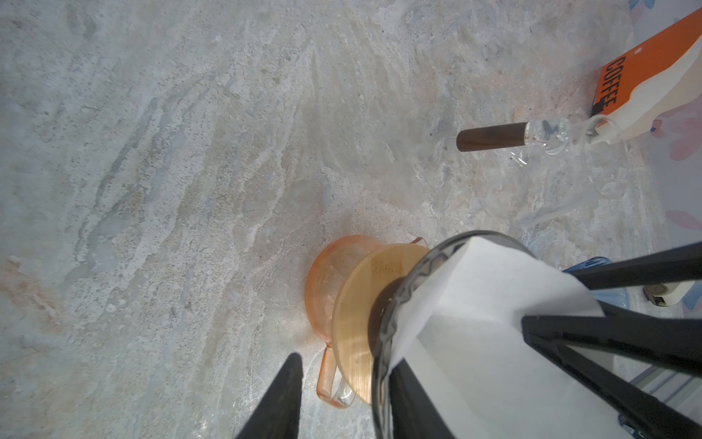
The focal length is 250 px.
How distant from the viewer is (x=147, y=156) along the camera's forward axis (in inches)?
7.94

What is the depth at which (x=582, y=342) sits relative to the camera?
0.100 m

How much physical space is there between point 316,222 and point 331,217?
1.6cm

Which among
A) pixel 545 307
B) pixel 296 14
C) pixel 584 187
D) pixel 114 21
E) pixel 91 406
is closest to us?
pixel 545 307

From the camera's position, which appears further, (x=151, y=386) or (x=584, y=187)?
(x=584, y=187)

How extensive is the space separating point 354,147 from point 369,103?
53 mm

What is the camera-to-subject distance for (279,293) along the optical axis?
22.9 centimetres

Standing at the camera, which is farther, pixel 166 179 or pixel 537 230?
pixel 537 230

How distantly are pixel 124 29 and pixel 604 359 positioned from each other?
37.1 cm

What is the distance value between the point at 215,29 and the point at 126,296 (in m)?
0.228

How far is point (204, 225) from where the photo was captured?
21.2cm

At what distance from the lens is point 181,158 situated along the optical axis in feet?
0.689

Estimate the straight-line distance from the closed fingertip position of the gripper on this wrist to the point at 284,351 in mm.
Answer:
155

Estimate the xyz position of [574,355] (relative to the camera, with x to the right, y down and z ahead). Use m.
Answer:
(0.103, 0.055, 0.111)

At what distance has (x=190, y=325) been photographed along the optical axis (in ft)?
0.668

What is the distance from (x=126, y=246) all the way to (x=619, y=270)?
1.010 feet

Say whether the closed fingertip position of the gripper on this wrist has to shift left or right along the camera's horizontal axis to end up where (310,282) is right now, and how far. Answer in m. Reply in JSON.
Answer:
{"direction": "left", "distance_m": 0.033}

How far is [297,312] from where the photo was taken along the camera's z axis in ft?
0.765

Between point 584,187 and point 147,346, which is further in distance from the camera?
point 584,187

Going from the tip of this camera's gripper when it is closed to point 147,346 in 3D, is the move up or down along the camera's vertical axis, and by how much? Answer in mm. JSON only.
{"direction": "down", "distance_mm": 38}

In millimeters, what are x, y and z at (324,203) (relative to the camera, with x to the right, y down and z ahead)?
(-22, -19, 249)

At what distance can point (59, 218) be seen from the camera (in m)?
0.181

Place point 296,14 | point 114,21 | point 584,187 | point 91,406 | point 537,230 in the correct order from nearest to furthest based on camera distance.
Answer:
point 91,406 < point 114,21 < point 296,14 < point 537,230 < point 584,187

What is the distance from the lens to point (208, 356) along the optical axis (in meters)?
0.206

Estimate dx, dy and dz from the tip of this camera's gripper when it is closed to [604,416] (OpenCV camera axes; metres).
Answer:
(0.113, 0.026, 0.012)

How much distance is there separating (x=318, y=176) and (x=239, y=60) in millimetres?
124

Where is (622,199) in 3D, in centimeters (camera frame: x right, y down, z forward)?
(48.8, -4.2, 43.2)
